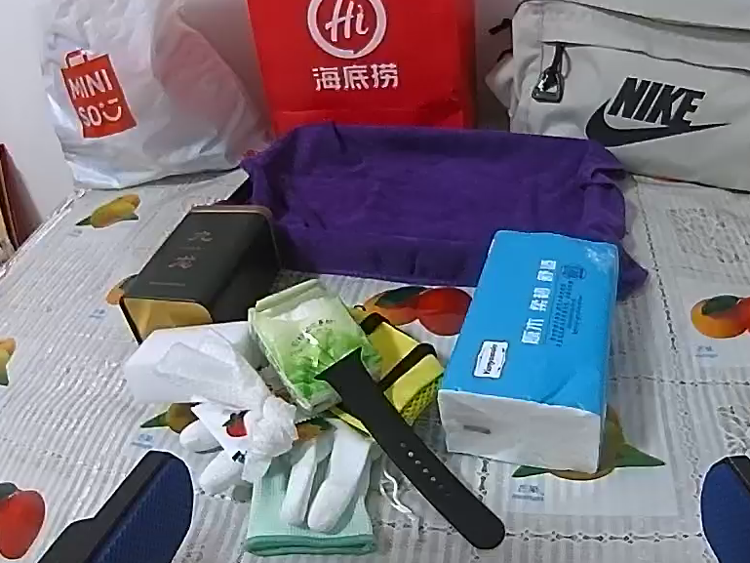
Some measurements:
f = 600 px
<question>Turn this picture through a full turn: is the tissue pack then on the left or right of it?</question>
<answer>Right</answer>
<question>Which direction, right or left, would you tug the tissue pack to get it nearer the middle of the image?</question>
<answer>Left</answer>
